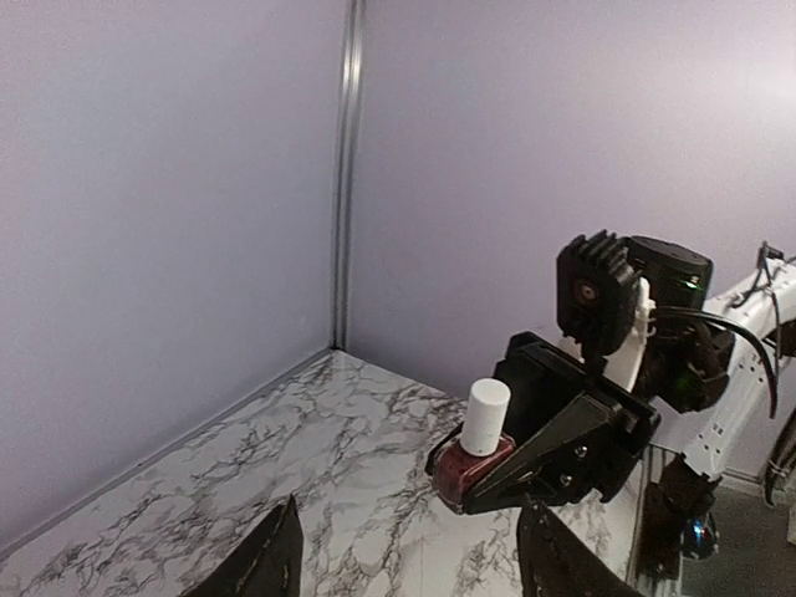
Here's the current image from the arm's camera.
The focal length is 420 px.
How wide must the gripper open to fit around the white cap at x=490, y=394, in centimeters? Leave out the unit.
1.5
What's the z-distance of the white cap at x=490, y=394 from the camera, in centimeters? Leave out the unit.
15.5
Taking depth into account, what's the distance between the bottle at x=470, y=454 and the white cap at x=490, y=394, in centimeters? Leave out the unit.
3.3
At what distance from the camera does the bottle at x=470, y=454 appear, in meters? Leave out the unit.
0.170
